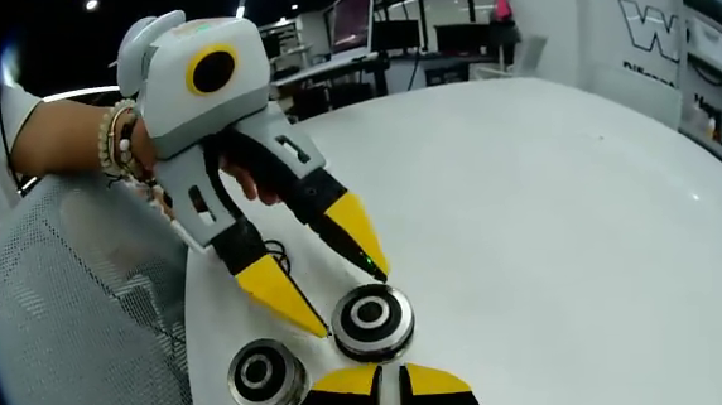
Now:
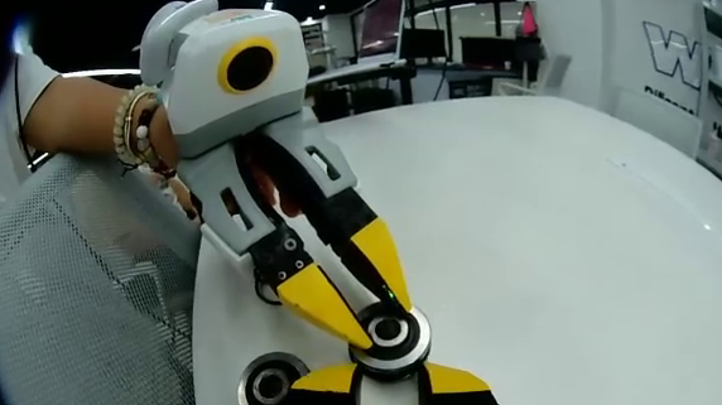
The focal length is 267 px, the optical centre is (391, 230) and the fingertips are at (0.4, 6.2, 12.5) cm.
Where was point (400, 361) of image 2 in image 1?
[381, 342]
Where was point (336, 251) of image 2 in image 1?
[314, 229]
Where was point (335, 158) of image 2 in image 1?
[304, 144]
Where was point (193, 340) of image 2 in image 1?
[186, 340]
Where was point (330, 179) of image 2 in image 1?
[300, 163]
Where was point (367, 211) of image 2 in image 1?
[338, 186]
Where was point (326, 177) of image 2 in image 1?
[297, 161]
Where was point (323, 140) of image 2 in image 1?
[293, 130]
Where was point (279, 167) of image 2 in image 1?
[253, 159]
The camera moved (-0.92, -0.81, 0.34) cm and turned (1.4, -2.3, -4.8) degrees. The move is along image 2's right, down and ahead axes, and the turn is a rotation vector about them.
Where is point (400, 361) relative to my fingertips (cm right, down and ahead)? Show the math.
In image 1: (381, 342)
Lens distortion: too large to triangulate
Depth ≈ 11.1 cm
Right of the camera ≈ 0.4 cm
Down from the camera ≈ 5.9 cm
From the fingertips = (right, down, depth) - fingertips = (0.4, 5.9, 11.1) - (0.4, 6.2, 12.5) = (0.0, -0.3, -1.4) cm
Would the fingertips close on that exact spot? yes
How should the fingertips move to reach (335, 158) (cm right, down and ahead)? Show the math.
In image 1: (304, 144)
Lens distortion: too large to triangulate
Depth ≈ 13.7 cm
Right of the camera ≈ -3.0 cm
Down from the camera ≈ -3.9 cm
From the fingertips = (right, down, depth) - fingertips = (-3.0, -3.9, 13.7) - (0.4, 6.2, 12.5) = (-3.4, -10.1, 1.2) cm
Would the fingertips close on that exact spot? no
